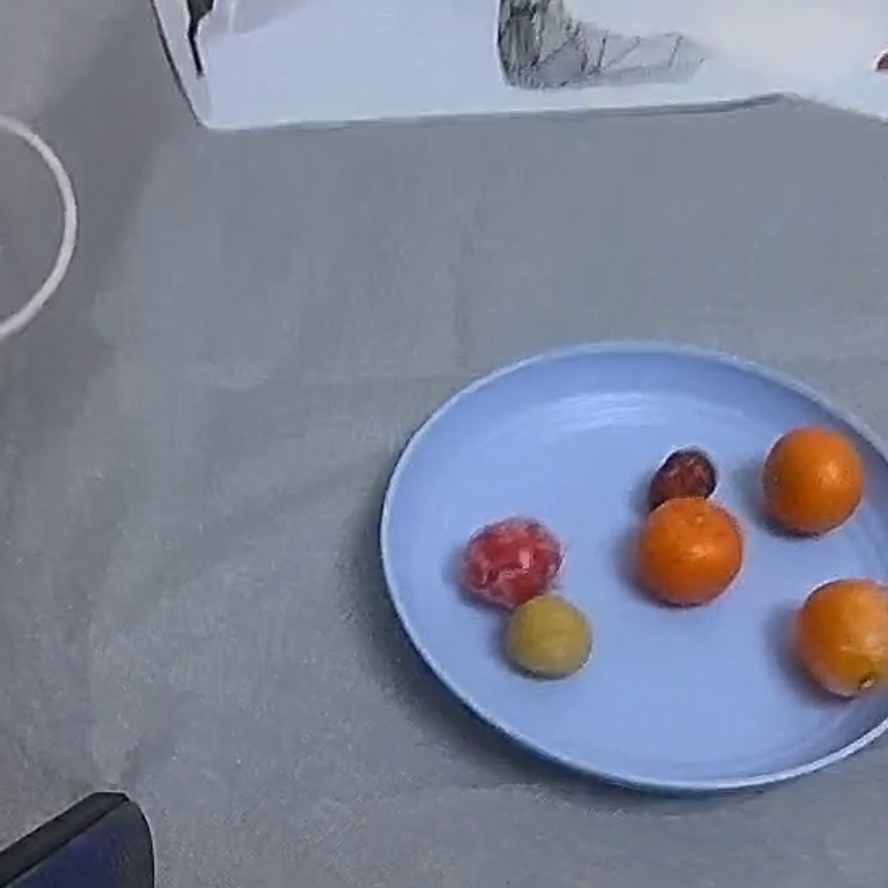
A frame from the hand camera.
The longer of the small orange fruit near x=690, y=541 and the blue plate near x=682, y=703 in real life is the blue plate.
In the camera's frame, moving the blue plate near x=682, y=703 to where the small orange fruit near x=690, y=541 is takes 0.2 inches to the right, 2.1 inches up and 0.6 inches forward.
